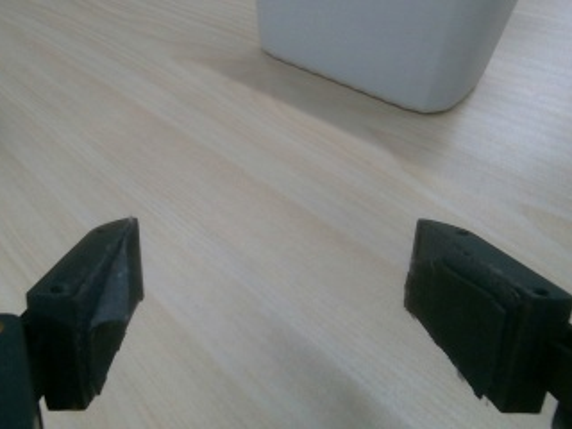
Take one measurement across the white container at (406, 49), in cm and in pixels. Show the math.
Physical span ≈ 13.0 cm
Opposite edges: (274, 56), (490, 56)
Span in pixels = 490 − 274 = 216 px
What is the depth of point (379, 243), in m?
0.177
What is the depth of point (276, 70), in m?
0.268
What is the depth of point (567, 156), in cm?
19.7
